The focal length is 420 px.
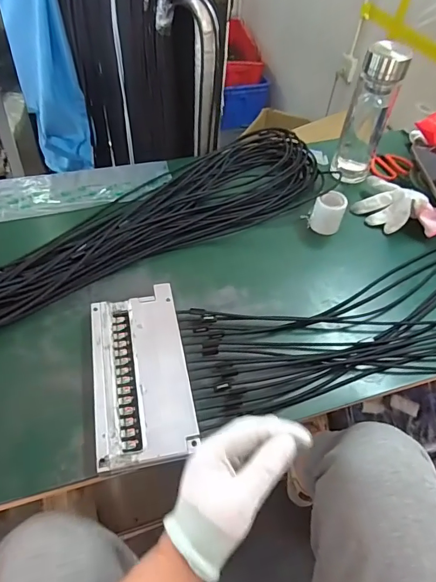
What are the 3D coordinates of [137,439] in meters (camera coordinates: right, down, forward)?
(-0.080, 0.147, 0.418)

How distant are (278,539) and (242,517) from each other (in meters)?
0.790

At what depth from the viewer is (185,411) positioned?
434 millimetres

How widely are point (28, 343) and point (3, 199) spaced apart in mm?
275

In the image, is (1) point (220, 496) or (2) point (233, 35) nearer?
(1) point (220, 496)

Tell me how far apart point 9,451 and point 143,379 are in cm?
14.4

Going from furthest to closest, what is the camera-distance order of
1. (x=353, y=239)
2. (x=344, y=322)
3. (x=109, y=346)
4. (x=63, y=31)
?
(x=63, y=31) > (x=353, y=239) > (x=344, y=322) > (x=109, y=346)

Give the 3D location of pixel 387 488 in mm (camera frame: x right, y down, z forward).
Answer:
(167, 194, 416)

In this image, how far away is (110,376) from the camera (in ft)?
1.492

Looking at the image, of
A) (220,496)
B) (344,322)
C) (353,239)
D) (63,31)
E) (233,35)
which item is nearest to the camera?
(220,496)

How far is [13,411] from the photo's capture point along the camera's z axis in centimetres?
43.9

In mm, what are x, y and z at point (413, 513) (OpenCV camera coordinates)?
(184, 209, 398)

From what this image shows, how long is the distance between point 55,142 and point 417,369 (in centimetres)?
84.1

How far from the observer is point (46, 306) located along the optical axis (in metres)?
0.517

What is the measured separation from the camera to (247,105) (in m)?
2.246

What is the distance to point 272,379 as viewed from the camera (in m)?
0.479

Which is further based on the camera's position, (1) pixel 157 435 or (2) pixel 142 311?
(2) pixel 142 311

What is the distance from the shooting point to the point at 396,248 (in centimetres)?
65.1

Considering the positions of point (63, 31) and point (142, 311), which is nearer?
point (142, 311)

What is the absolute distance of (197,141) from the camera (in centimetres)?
74.5

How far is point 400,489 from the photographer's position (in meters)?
0.410

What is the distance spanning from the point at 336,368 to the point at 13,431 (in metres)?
0.356

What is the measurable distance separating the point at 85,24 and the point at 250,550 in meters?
1.164
